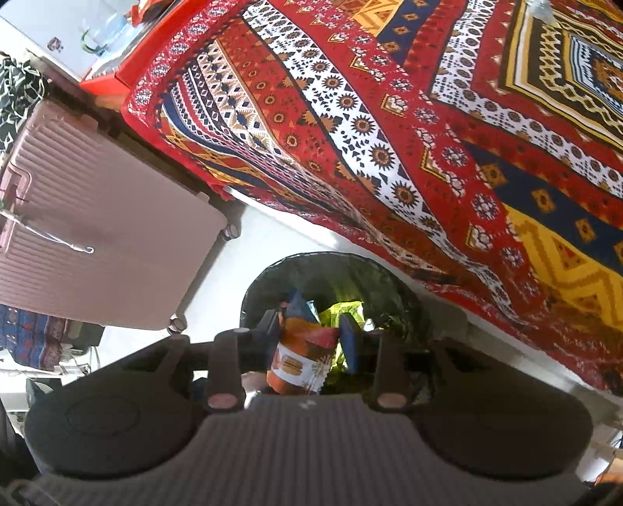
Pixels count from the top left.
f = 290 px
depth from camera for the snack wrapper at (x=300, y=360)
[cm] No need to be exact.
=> Depth: 14cm.
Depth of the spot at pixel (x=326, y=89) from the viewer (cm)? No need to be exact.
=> It's about 19cm away.
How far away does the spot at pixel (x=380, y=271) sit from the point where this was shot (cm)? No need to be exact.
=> Close to 39cm.
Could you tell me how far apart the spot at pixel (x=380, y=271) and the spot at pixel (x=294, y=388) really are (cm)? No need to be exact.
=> Roughly 28cm in a straight line.
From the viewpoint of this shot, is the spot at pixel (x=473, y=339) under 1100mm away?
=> yes
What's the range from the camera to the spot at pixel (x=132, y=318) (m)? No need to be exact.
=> Maybe 0.77m.
